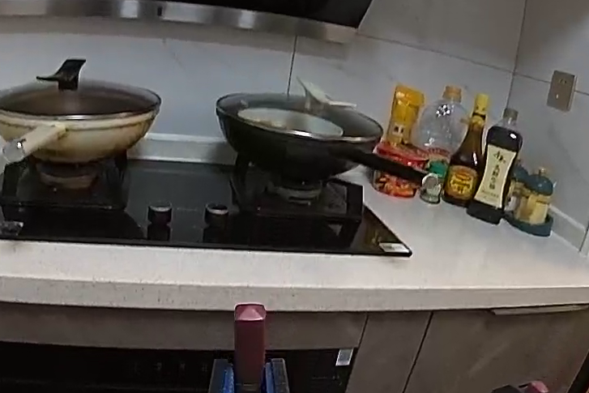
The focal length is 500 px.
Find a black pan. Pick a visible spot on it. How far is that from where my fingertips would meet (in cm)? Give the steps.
Where the fingertips would meet: at (247, 373), depth ≈ 13.1 cm
Black pan: at (294, 135), depth ≈ 81.0 cm
Ahead = object depth - fingertip depth = 81.0 - 13.1 = 67.9 cm
Right of the fingertips ≈ 7.7 cm
Down from the fingertips ≈ -21.2 cm
Distance = √(ahead² + right² + down²) = √(67.9² + 7.7² + (-21.2)²) = 71.5 cm
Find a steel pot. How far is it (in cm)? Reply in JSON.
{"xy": [74, 121], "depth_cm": 72.9}
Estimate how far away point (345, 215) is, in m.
0.91
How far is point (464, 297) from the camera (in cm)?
75.6
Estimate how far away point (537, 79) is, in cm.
112.6
